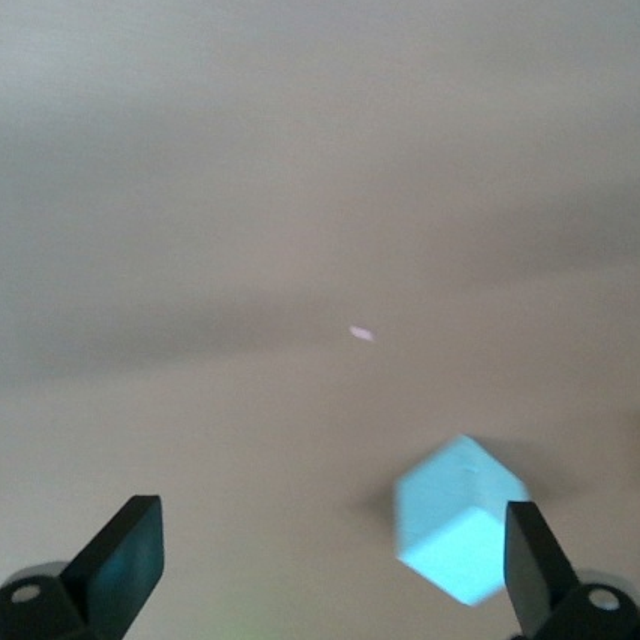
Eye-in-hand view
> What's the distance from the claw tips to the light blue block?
0.166 m.
